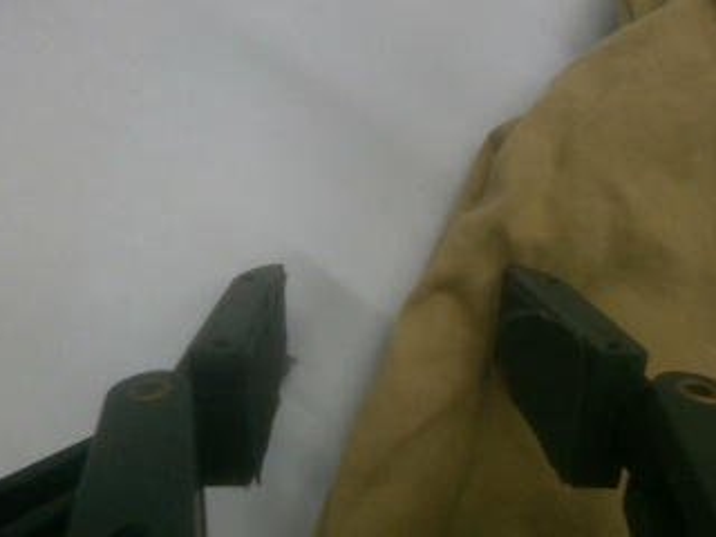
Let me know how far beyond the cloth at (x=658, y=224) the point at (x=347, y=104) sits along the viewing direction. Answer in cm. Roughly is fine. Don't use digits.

Four centimetres.

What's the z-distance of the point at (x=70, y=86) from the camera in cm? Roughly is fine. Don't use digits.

Thirteen centimetres.

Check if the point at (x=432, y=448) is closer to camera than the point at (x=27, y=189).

Yes.

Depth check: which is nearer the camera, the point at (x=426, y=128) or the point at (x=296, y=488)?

The point at (x=296, y=488).

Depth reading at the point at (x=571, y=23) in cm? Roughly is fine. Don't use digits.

Fourteen centimetres.

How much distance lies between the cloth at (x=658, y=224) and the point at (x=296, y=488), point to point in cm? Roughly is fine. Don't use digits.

Nine centimetres.

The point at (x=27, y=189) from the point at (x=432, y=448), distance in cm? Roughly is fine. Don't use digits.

Eleven centimetres.

